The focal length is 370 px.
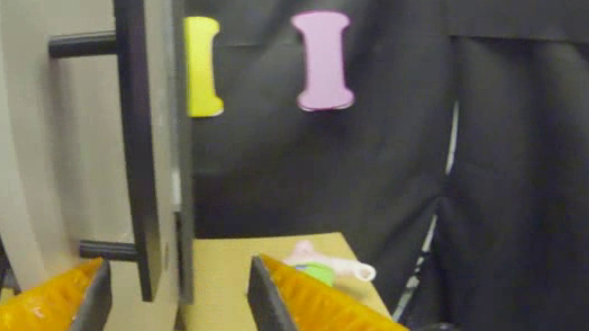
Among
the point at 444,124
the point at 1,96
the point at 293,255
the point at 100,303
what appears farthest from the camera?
the point at 444,124

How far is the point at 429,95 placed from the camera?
106.2cm

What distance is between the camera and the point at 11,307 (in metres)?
0.078

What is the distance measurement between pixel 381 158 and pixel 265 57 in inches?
19.36

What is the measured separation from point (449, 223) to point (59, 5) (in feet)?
4.291

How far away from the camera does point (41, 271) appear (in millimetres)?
111

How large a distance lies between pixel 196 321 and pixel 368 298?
379 mm

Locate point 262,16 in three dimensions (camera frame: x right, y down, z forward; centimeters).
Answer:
(-6.8, -46.2, 92.1)

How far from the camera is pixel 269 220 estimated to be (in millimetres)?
1134

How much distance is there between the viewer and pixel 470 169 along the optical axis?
1085mm

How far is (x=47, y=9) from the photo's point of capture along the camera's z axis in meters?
0.106

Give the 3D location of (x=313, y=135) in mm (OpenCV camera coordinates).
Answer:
(56, -96, 1052)

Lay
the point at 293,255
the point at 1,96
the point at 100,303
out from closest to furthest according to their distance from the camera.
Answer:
the point at 1,96 → the point at 100,303 → the point at 293,255

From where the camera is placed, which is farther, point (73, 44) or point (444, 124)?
point (444, 124)

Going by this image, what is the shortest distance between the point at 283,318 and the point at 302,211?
1.044 m

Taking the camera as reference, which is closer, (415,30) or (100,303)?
(100,303)

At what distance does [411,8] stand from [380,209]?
713 millimetres

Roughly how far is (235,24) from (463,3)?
0.710 metres

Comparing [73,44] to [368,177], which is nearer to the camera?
[73,44]

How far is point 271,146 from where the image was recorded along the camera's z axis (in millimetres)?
1044

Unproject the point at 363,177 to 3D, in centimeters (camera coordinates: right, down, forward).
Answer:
(22.1, 4.5, 112.9)

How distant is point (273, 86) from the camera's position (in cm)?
98.6

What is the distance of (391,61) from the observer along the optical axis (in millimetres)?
1009
